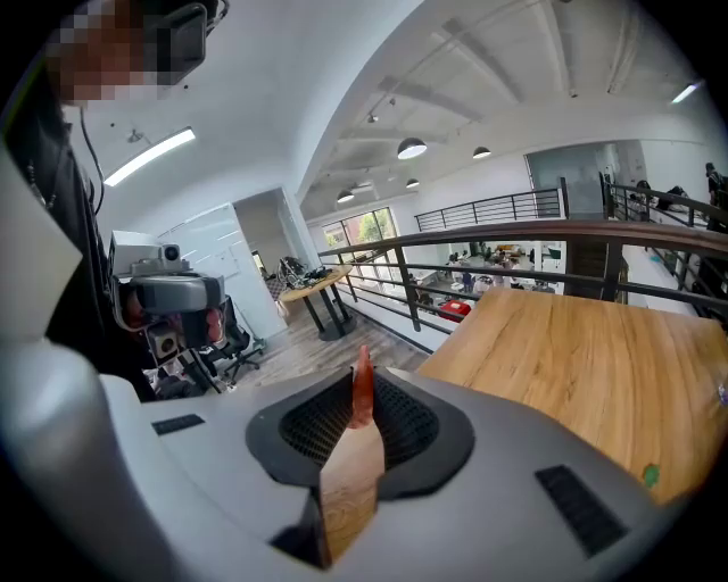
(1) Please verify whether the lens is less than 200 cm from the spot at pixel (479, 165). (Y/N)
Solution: N
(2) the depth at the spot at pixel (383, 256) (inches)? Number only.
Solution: 275.4
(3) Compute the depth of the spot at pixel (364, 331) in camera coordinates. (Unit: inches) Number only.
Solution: 79.6
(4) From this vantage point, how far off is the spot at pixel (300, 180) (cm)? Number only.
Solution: 212.4
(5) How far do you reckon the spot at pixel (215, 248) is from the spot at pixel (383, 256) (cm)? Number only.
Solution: 582.4
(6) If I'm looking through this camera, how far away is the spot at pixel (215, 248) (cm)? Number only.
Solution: 207.8
